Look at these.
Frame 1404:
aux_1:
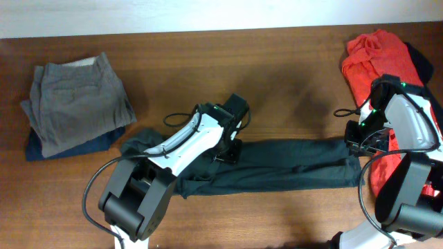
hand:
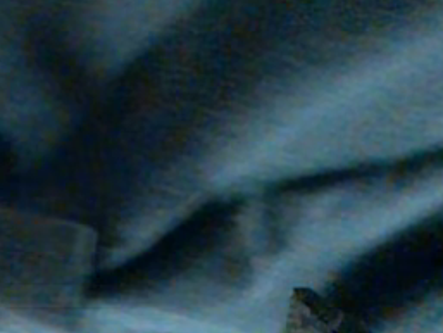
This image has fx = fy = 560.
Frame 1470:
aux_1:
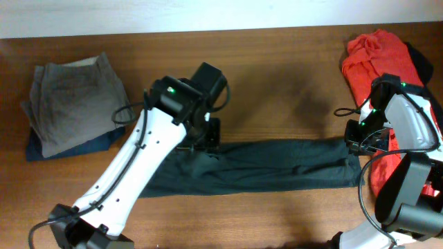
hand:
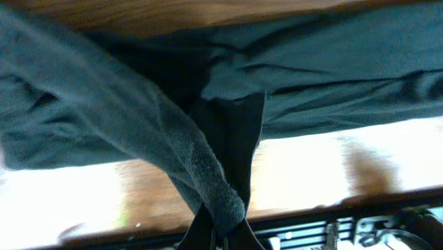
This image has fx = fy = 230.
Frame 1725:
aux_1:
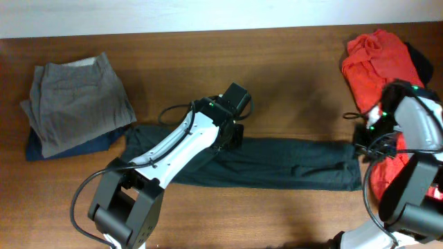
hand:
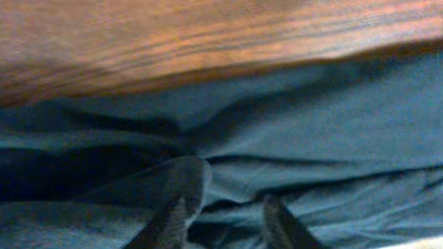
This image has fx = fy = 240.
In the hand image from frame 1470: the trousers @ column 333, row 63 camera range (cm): 28
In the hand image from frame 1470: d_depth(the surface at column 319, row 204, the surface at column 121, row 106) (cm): 15
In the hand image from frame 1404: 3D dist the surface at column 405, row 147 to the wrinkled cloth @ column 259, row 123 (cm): 3
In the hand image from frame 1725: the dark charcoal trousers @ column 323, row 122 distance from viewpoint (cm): 15
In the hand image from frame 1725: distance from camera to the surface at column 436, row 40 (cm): 16
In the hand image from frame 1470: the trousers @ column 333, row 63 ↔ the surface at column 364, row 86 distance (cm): 6
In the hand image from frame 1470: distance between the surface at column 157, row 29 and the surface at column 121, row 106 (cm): 10
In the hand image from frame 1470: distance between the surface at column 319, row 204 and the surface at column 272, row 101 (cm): 21
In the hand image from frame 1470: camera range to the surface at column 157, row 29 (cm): 25
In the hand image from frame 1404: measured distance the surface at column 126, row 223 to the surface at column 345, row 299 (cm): 6
